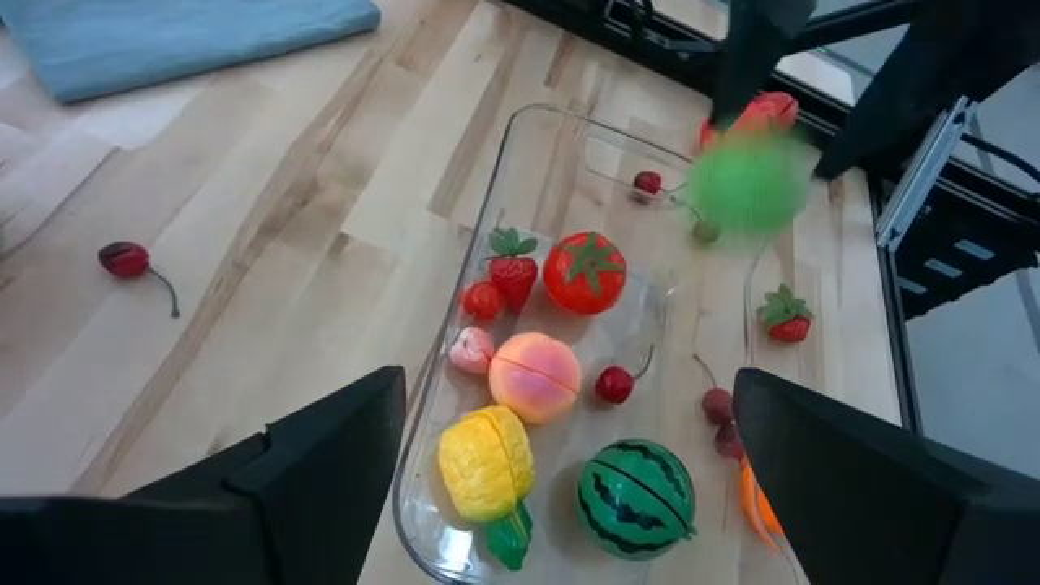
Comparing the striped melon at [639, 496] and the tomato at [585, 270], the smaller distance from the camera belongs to the striped melon.
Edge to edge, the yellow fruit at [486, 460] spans 4.7 centimeters.
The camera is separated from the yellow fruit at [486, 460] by 25.9 centimeters.
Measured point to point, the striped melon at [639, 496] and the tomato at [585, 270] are 13.7 centimeters apart.
